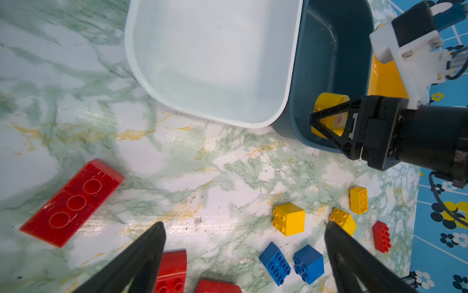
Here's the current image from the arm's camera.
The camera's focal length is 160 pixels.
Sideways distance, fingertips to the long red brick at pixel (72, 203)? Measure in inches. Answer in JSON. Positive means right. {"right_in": -5.9}
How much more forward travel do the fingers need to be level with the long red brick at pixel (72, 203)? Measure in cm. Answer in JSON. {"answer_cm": 4.5}
